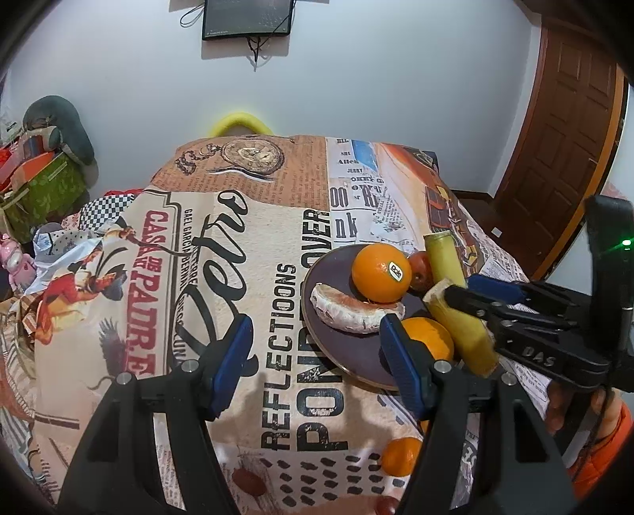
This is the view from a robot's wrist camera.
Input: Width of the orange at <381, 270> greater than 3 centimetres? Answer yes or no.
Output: Yes
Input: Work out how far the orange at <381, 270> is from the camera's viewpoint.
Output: 23.6 centimetres
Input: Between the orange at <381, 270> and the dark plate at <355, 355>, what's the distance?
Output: 8.6 centimetres
